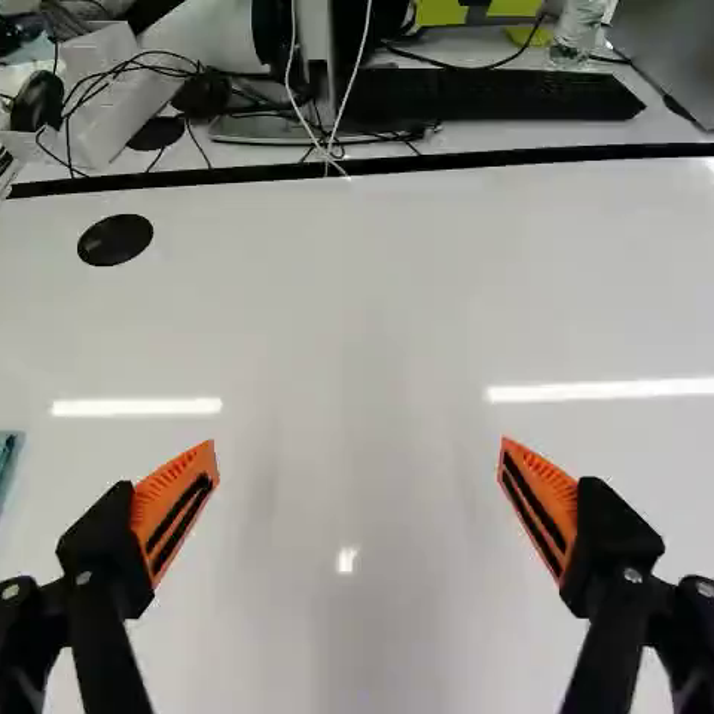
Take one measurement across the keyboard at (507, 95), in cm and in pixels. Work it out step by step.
Actual size ≈ 41.7 cm
Opposite edges: (350, 95), (634, 95)
Size in the image = 634 − 350 = 284 px
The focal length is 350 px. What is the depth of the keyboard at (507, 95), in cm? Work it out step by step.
Depth = focal length × actual size ÷ size in the image = 350 × 41.7 ÷ 284 = 51.4 cm
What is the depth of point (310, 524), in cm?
27.4
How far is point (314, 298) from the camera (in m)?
0.38
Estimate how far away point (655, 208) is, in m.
0.43
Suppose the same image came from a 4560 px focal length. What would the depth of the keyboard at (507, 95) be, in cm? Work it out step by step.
Depth = focal length × actual size ÷ size in the image = 4560 × 41.7 ÷ 284 = 669.5 cm
